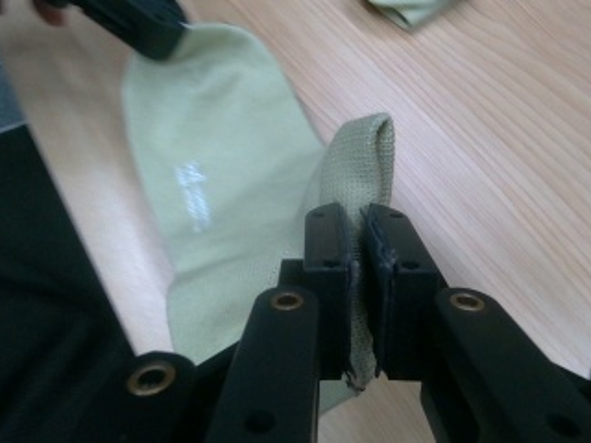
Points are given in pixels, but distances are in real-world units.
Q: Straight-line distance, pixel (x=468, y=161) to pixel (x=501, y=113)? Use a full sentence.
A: Pixel (x=501, y=113) lies at a distance from pixel (x=468, y=161) of about 3.5 centimetres.
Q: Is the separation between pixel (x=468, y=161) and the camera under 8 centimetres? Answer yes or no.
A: no
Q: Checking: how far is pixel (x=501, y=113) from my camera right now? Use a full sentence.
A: The camera sees pixel (x=501, y=113) at a depth of 20.5 centimetres.
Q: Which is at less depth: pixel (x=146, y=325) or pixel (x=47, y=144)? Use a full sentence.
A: Comparing pixel (x=146, y=325) and pixel (x=47, y=144), the smaller distance from the camera belongs to pixel (x=146, y=325).
